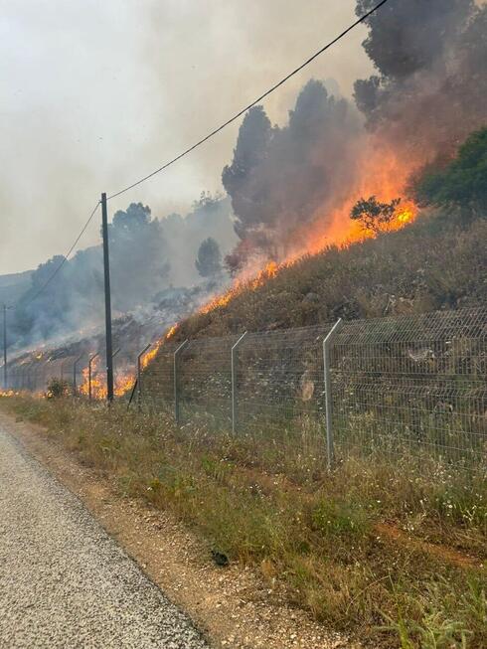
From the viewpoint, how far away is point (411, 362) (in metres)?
6.21

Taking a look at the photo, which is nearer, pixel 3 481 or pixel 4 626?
pixel 4 626

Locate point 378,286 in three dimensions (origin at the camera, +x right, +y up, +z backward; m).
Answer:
(3.83, 1.07, -13.26)

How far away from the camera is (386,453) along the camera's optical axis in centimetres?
593

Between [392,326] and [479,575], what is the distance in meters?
3.34

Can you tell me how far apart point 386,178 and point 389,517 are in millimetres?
35546

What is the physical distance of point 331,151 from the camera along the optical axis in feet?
149

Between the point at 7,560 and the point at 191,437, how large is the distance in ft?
17.6

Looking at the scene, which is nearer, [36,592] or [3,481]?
[36,592]

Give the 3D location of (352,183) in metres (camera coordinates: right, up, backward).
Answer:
(9.64, 12.51, -41.28)

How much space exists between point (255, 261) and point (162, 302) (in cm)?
1002

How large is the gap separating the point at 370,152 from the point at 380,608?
136 feet

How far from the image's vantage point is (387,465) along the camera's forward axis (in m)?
5.66

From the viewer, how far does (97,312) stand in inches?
3105

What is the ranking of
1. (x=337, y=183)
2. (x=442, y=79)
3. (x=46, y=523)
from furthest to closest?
(x=337, y=183), (x=442, y=79), (x=46, y=523)

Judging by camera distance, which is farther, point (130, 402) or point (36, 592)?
point (130, 402)

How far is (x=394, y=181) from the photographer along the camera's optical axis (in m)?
35.0

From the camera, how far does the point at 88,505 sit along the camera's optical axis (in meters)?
6.33

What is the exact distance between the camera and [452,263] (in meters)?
11.9

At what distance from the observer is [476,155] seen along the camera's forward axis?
17.4 meters

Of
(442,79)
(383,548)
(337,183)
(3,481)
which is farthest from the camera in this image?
(337,183)

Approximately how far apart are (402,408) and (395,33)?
36618mm

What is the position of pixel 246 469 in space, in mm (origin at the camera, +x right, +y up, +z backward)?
(56, -2345, -7527)
